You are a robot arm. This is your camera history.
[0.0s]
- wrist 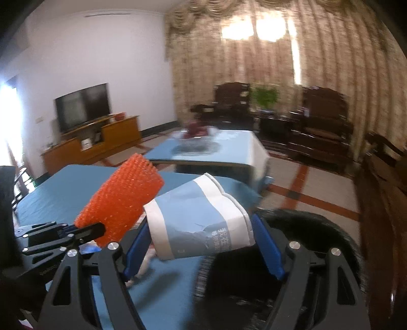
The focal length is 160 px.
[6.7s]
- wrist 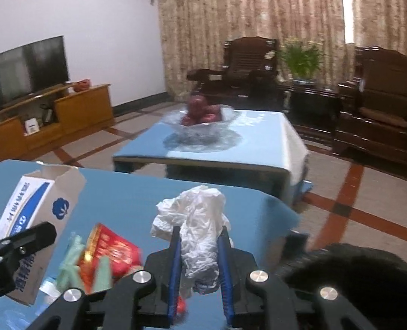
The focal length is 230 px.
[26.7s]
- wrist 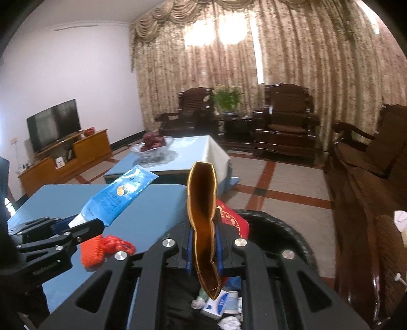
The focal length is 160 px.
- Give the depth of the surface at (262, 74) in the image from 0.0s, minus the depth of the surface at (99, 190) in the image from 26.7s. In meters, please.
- 1.50 metres
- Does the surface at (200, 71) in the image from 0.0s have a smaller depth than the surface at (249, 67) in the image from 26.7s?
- no
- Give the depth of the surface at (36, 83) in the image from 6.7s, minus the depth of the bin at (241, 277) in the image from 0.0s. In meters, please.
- 1.90 metres
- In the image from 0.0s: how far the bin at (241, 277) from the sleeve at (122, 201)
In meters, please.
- 0.24 metres
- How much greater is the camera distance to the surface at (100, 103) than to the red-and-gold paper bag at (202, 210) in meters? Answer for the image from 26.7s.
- 2.52 metres
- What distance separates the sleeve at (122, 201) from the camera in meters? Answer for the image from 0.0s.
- 0.17 metres
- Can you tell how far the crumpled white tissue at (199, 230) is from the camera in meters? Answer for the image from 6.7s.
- 0.11 metres
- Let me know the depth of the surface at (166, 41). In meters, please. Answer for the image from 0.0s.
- 2.93 metres
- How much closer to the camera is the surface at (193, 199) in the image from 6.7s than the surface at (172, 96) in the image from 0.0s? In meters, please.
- 3.59 metres
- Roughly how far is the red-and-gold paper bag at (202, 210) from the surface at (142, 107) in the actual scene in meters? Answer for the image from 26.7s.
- 4.24 metres
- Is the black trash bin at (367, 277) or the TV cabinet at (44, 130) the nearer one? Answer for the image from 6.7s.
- the black trash bin
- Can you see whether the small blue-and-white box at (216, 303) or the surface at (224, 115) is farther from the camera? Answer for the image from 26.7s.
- the surface at (224, 115)
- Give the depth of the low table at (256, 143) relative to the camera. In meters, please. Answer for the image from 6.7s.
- 0.73 metres
